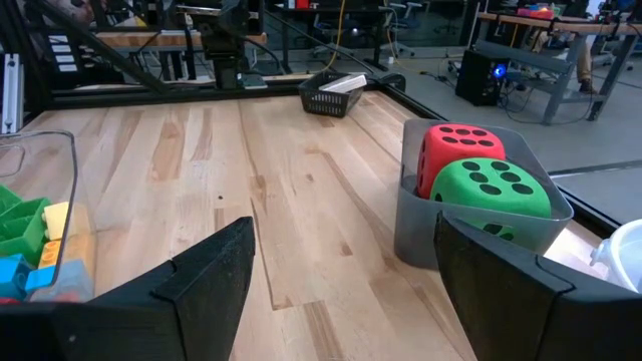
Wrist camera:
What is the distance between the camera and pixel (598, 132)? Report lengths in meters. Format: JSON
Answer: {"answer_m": 2.747}
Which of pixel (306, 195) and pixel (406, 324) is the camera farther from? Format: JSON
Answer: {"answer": "pixel (306, 195)"}
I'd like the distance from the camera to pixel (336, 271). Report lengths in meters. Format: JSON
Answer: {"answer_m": 0.309}
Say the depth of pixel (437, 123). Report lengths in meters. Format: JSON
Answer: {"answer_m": 0.430}
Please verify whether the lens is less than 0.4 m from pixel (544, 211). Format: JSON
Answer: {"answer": true}
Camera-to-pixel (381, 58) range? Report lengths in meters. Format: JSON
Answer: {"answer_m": 4.618}
